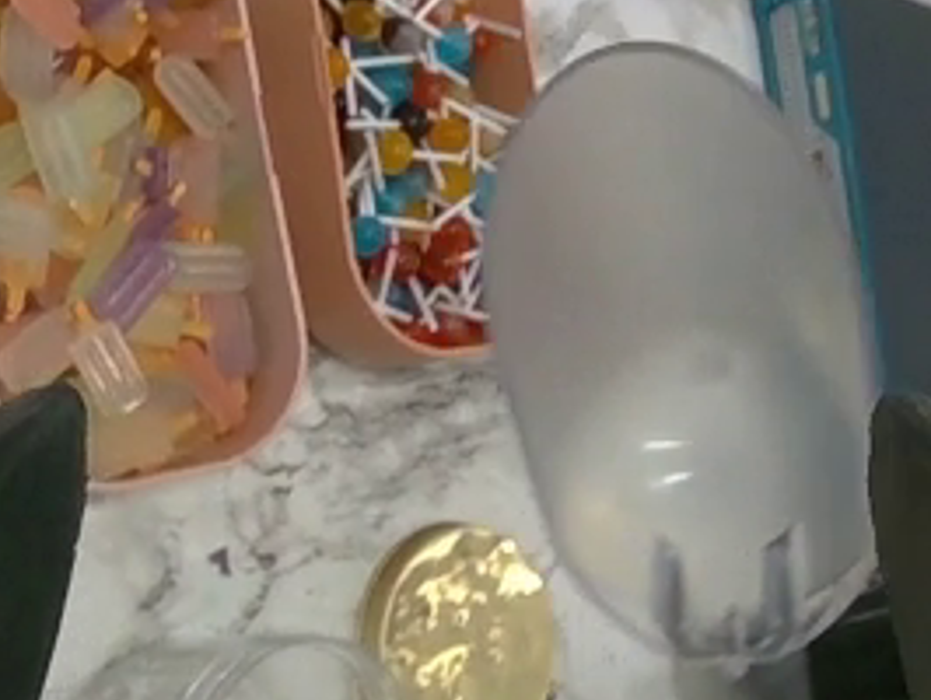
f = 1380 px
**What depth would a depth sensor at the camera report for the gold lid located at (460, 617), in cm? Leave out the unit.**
47.7

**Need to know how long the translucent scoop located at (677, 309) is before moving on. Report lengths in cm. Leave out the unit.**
11.1

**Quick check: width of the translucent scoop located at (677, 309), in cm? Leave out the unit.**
6.7

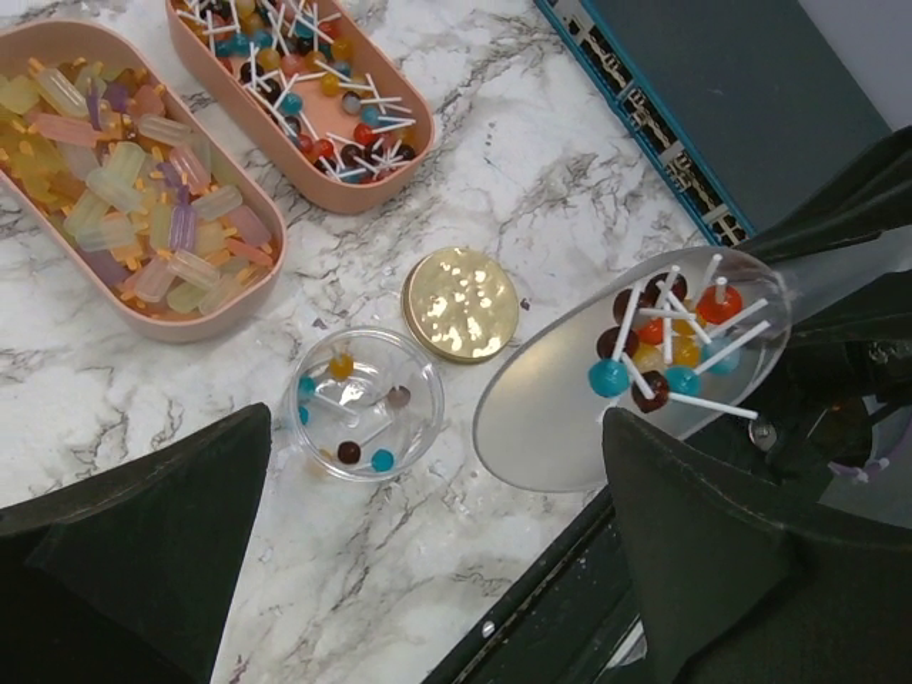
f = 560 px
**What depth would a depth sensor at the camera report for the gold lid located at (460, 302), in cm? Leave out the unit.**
38.9

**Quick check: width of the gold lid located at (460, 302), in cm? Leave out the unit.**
8.2

